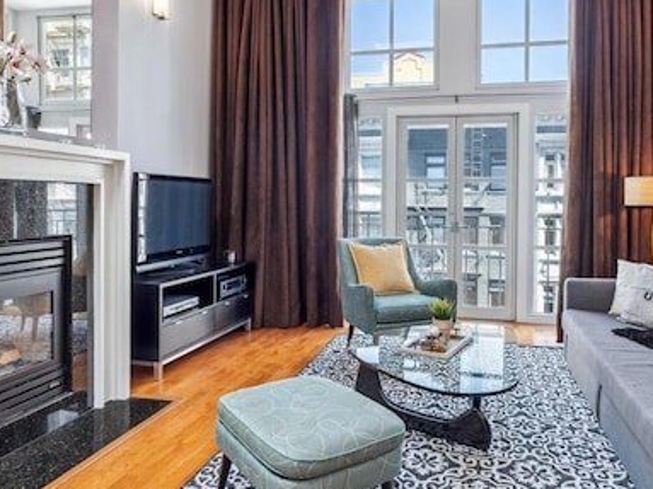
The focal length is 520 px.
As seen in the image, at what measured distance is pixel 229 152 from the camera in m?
4.72

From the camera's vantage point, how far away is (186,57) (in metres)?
4.28

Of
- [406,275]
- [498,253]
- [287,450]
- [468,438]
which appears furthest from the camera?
[498,253]

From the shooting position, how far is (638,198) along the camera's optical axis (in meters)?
3.47

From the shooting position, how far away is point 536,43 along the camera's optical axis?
174 inches

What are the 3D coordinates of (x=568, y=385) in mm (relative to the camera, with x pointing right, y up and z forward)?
(1464, -845, 3145)

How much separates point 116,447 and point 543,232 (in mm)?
3669

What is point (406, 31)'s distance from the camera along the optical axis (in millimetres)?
4731

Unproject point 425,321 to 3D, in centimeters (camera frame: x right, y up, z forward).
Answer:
(69, -52, 364)

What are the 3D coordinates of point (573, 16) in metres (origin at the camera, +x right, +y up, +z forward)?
(1.96, 1.81, 3.86)

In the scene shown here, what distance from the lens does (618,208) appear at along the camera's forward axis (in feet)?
12.8

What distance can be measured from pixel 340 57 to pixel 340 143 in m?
0.75

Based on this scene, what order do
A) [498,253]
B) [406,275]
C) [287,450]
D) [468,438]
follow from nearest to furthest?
[287,450] < [468,438] < [406,275] < [498,253]

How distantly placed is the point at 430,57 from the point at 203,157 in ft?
7.48

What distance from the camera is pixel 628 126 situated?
3.81 m

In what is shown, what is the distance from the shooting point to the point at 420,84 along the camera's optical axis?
185 inches

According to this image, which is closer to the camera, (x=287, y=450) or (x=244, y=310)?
(x=287, y=450)

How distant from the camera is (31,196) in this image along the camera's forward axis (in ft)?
8.67

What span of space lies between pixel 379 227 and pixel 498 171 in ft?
3.98

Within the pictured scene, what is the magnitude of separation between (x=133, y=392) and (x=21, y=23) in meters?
2.12

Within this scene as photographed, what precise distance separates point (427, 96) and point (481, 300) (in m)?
1.96

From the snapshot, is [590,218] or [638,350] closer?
[638,350]

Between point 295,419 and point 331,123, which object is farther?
point 331,123
